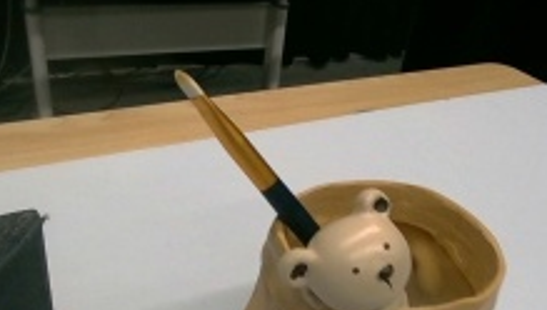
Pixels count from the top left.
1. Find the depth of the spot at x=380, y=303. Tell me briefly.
That's 138 millimetres.
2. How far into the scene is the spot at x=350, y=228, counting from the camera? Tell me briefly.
It's 139 millimetres away.
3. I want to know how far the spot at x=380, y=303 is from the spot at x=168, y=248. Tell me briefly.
Somewhere around 159 millimetres.
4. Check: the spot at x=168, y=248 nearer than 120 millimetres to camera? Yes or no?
No
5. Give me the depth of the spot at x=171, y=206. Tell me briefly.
306 millimetres or so.
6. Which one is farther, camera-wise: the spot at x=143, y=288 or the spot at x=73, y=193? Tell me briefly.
I'd go with the spot at x=73, y=193.
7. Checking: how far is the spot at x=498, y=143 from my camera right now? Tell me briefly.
The spot at x=498, y=143 sits about 418 millimetres away.
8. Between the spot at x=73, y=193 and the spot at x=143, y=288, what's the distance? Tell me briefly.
Just about 87 millimetres.
